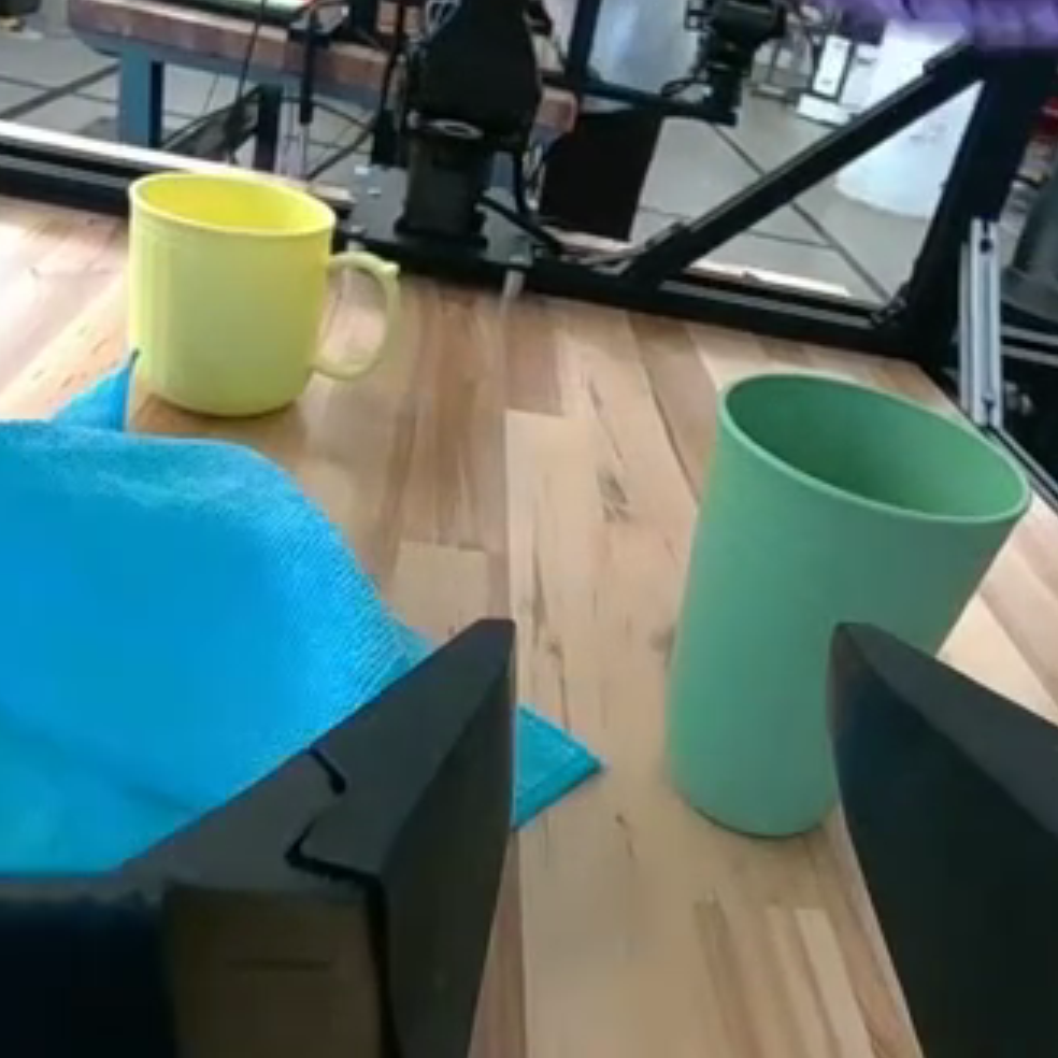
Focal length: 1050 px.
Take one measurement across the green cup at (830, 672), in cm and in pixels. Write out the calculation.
True size ≈ 13.2 cm
Edges: (799, 829), (885, 396)
Size in the image = √((885 − 799)² + (829 − 396)²) = 441 px
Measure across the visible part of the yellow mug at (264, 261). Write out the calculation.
True size ≈ 10.8 cm
Edges: (264, 179), (264, 411)
Size in the image = 411 − 179 = 232 px
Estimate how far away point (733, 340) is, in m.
0.739
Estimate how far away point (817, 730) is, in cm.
28.5
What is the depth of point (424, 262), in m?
0.707
